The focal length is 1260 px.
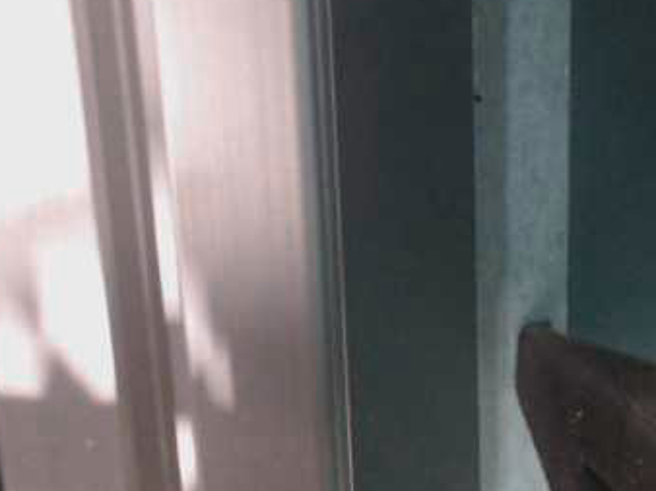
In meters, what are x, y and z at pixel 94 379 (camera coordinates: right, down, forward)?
(-0.021, 0.012, 0.112)

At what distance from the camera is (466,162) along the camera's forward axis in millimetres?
157

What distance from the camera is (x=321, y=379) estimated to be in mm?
111

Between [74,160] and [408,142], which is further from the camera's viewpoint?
[408,142]

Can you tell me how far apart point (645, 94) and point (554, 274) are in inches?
0.98

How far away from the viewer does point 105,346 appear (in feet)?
0.365

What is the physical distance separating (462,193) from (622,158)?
2.0 centimetres

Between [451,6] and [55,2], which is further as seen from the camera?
[451,6]

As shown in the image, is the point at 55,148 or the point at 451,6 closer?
the point at 55,148

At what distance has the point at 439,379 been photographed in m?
0.166

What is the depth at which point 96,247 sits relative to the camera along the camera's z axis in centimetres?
11.0

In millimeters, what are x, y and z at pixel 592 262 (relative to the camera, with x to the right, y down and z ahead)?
(33, 2, 161)

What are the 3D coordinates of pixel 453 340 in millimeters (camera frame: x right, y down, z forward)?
(16, 12, 164)

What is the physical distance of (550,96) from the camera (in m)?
0.155

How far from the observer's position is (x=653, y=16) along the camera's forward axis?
151 mm

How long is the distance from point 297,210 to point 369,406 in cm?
6.5

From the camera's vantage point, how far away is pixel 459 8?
0.151 meters

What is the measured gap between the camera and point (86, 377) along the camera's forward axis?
0.112 metres
